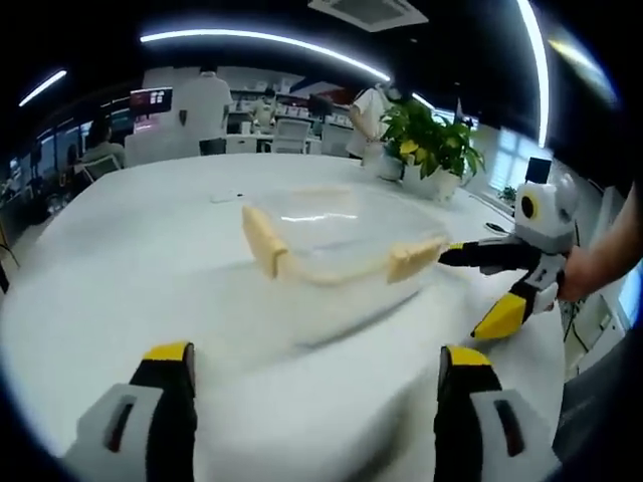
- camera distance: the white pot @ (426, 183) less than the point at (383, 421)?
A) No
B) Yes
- A
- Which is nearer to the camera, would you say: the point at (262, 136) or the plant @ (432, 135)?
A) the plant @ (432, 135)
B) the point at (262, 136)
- A
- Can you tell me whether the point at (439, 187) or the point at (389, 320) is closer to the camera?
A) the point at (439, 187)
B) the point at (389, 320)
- B
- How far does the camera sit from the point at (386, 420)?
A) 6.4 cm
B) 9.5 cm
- B
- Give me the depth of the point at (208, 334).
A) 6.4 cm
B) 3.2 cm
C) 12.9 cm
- C
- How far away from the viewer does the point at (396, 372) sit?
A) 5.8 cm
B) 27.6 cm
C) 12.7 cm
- C
